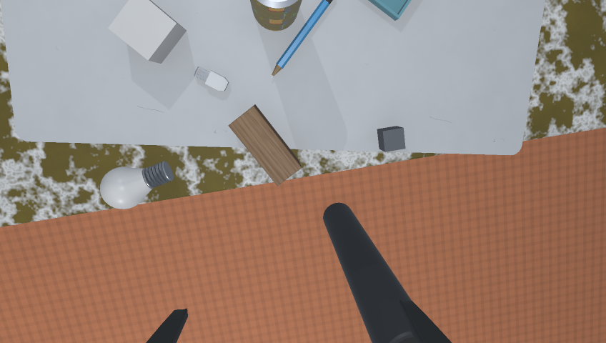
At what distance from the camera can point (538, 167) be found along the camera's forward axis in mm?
1159

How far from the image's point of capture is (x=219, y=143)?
46.9 centimetres

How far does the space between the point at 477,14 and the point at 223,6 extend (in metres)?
0.304

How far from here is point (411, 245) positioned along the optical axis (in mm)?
1178

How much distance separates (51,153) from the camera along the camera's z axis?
45.7 cm

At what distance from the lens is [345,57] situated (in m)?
0.460

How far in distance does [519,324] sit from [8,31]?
150.9 cm

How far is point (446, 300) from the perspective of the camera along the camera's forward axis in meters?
1.229

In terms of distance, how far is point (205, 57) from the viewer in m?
0.447

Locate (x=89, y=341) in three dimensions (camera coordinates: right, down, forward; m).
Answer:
(-0.650, 0.517, 1.158)

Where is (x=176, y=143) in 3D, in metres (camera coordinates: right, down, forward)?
(-0.155, -0.035, 0.465)

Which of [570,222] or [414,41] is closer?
[414,41]

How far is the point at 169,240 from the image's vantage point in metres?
1.112

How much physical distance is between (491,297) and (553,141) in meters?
0.529

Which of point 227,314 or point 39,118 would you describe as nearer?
point 39,118

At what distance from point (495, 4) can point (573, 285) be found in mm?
1184

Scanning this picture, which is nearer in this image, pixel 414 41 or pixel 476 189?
pixel 414 41
